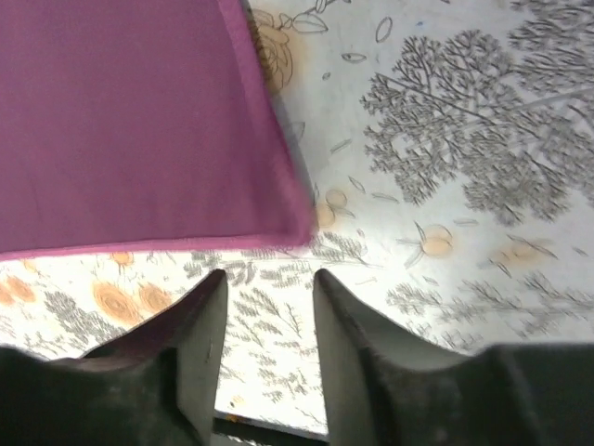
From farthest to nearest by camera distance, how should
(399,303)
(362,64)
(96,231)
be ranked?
1. (96,231)
2. (399,303)
3. (362,64)

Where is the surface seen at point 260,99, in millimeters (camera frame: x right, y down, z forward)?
(-14, -46, 152)

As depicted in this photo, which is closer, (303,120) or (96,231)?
(303,120)

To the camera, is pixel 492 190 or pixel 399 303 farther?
pixel 399 303

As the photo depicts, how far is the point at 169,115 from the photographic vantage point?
0.17 m

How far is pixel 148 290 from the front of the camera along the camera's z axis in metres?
0.25

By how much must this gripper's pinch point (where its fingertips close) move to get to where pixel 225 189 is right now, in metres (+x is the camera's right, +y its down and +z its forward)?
(-0.023, -0.035, 0.033)

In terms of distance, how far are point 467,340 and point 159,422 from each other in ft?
0.53

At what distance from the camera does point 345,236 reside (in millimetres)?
176

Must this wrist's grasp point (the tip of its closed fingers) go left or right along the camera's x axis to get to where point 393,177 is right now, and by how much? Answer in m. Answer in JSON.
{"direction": "right", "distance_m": 0.046}

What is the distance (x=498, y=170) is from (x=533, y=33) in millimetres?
42

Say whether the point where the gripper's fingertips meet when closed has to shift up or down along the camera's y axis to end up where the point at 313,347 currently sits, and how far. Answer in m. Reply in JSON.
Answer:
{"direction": "down", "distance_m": 0.049}

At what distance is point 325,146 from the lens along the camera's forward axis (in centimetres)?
15.5

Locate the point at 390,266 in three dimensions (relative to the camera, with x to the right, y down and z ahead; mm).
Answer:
(40, 19, 176)

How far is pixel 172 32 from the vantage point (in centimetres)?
14.9

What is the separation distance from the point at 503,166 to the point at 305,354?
14.7 cm

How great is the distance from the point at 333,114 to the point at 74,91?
0.12 meters

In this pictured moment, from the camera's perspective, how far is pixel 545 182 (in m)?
0.14

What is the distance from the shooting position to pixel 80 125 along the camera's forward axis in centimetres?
18.9

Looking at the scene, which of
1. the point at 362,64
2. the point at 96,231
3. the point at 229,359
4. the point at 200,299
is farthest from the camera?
the point at 229,359

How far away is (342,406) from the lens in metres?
0.09

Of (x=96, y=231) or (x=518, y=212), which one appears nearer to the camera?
(x=518, y=212)

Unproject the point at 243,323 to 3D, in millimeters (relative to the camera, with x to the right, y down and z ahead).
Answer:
(-32, 59, 234)

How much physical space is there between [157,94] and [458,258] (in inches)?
5.54

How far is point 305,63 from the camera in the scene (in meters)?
0.14

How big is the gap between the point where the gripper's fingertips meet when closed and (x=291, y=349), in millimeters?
100

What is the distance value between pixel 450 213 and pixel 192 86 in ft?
0.36
